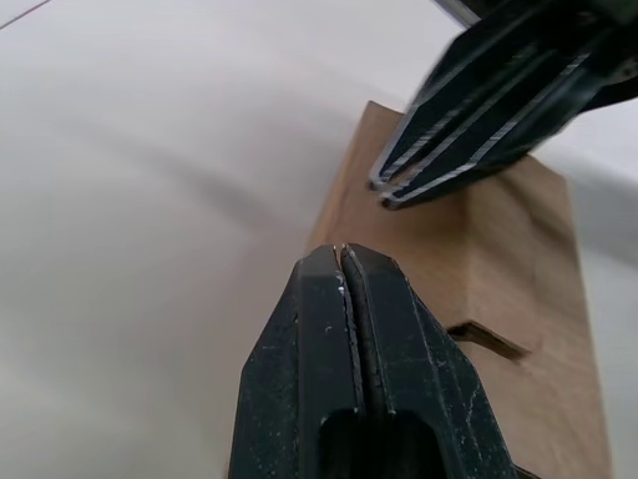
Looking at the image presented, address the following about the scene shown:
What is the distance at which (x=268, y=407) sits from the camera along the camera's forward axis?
61 mm

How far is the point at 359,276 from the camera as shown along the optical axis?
78mm

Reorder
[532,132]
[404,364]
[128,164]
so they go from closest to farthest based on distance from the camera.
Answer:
[404,364]
[532,132]
[128,164]

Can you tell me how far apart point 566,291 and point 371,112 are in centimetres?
7.4

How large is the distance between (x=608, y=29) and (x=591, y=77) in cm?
1.4

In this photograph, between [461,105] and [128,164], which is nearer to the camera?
[461,105]

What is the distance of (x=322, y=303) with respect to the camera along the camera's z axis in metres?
0.072

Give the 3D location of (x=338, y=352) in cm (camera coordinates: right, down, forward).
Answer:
(0.2, 1.4, 6.4)

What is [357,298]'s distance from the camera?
0.074m

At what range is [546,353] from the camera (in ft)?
0.361

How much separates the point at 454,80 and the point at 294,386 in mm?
77

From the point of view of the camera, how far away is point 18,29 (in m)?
0.214

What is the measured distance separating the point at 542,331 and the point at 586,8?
76 mm

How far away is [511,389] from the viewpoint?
0.100m

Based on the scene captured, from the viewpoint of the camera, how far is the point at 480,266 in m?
0.112

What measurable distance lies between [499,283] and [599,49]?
0.058 metres

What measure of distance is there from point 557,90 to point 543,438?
0.234 feet

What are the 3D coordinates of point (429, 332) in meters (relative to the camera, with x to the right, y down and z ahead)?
(0.015, 0.013, 0.068)

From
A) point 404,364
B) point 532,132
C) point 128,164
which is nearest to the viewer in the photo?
point 404,364

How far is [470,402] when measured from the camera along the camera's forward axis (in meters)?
0.062

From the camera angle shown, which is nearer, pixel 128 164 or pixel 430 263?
pixel 430 263

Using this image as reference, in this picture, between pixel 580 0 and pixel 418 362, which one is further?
pixel 580 0

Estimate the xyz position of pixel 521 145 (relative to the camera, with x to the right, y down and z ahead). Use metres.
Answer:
(0.042, -0.020, 0.104)
